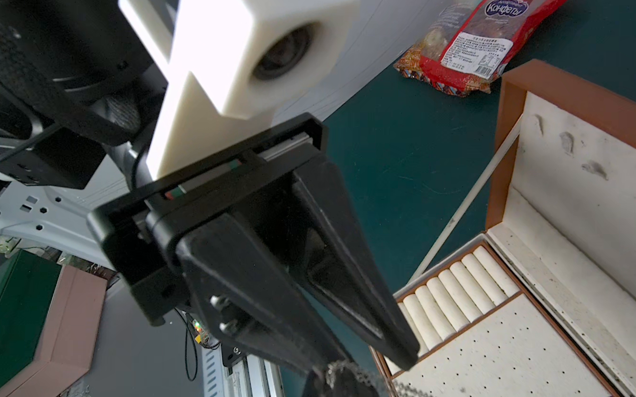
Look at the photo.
**What's the z-distance of pixel 595,148 from the camera?**
approx. 20.3 centimeters

**What is the true 3D distance from pixel 538,52 to pixel 595,148?**
approx. 40.4 centimeters

**Please tell me the depth of pixel 467,120 as seen from the camera.**
approx. 51.7 centimeters

**What's the distance to pixel 522,148 from the camera position?**
approx. 26.5 centimeters

**Which is nearer in depth, pixel 531,295 or pixel 449,261?**
pixel 531,295

**What distance is pixel 538,52 from the camera at?**
approx. 51.3 centimeters

**What is the direct line distance between pixel 455,126 and pixel 449,261?**
approx. 25.9 centimeters

